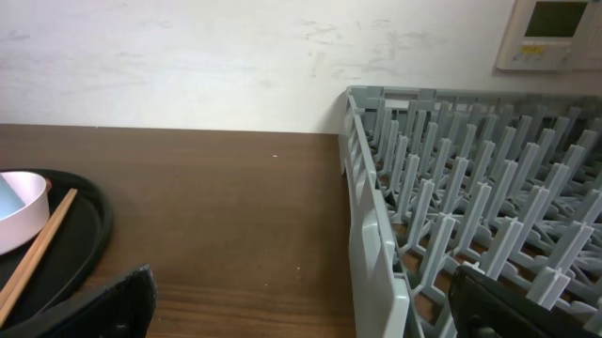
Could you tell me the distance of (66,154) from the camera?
529 millimetres

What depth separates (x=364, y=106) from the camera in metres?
0.563

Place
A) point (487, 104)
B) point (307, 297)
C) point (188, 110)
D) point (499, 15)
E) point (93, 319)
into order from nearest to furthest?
point (93, 319)
point (307, 297)
point (499, 15)
point (487, 104)
point (188, 110)

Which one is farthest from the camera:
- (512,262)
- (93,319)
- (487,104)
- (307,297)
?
(487,104)

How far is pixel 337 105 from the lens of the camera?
59.6cm

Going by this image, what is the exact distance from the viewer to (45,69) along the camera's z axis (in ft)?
1.930

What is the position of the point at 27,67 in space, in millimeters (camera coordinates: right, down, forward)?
(-526, -196, 588)

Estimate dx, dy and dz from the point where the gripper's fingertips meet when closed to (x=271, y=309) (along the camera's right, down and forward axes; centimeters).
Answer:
(-2.4, 9.2, 17.8)

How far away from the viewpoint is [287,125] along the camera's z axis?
24.56 inches

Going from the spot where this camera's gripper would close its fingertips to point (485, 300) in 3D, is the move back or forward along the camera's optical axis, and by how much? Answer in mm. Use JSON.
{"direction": "back", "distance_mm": 17}

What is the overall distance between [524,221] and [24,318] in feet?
1.517

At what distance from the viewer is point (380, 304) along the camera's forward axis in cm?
19.5

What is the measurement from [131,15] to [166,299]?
1.634 ft

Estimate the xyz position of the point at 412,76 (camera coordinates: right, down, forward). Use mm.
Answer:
(210, -168, 559)

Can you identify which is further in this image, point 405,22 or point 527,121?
point 405,22

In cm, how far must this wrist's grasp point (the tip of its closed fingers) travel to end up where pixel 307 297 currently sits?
21.0

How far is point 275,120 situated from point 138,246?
0.360 meters

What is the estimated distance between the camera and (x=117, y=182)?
0.454 meters

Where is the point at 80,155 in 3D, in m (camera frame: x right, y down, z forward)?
(-0.379, -0.022, 0.526)

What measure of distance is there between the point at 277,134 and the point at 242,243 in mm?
317

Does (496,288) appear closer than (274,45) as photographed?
Yes

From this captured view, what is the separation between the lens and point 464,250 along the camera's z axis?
1.049ft

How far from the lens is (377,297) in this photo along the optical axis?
0.203 meters

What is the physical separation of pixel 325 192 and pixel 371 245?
0.206 meters

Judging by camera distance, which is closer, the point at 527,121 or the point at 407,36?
the point at 527,121

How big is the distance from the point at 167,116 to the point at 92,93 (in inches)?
6.03

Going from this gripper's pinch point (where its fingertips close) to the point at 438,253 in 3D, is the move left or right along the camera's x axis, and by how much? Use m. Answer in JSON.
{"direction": "right", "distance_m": 0.121}
